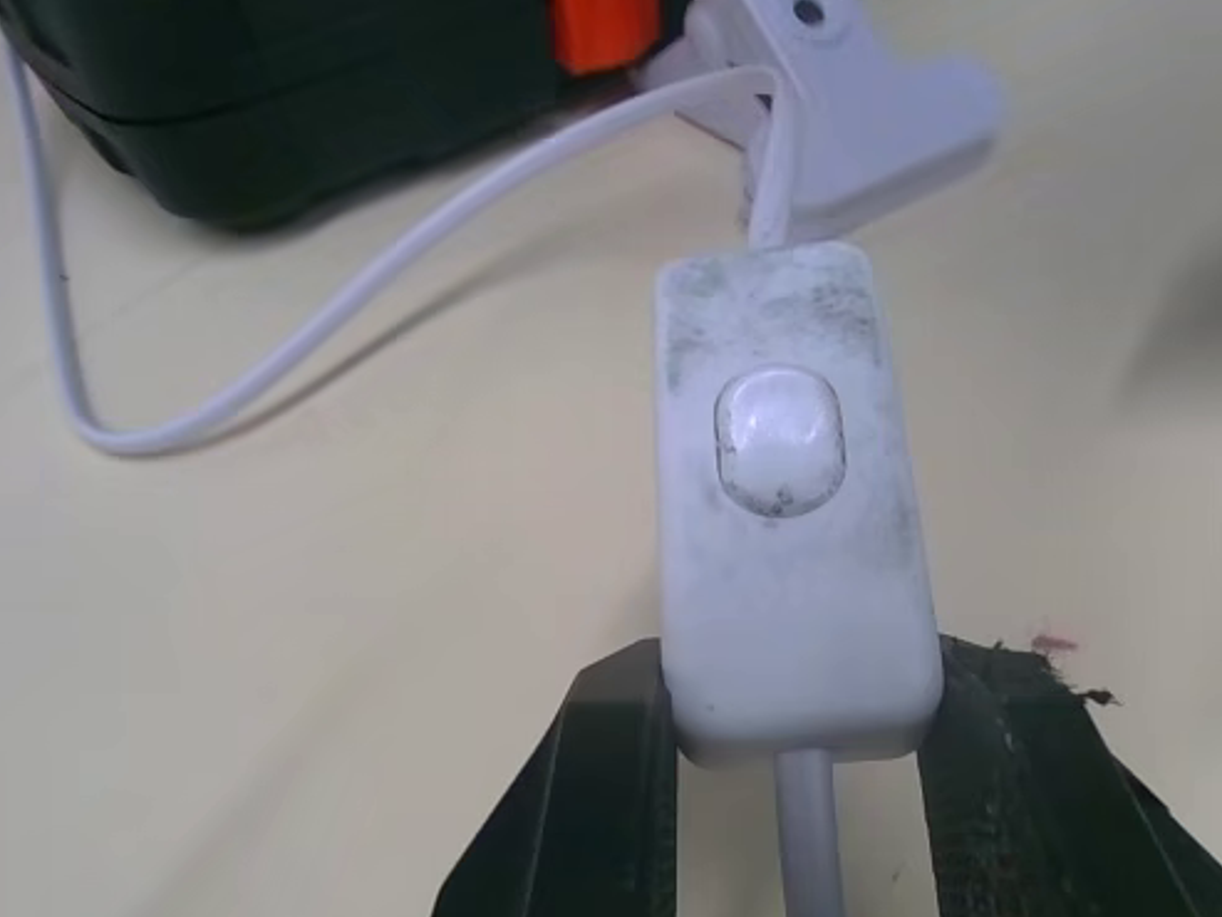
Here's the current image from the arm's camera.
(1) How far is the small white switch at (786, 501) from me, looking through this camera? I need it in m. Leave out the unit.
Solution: 0.086
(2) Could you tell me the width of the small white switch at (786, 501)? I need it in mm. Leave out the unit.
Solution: 11
